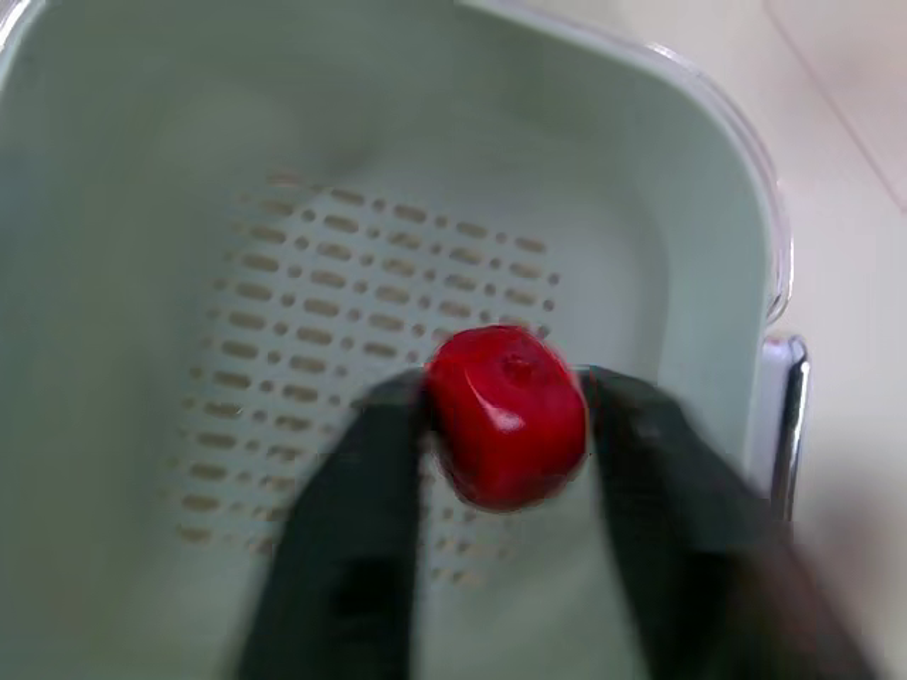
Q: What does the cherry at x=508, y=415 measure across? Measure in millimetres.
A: About 23 mm.
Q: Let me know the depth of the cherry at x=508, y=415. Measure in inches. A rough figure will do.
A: About 3 in.
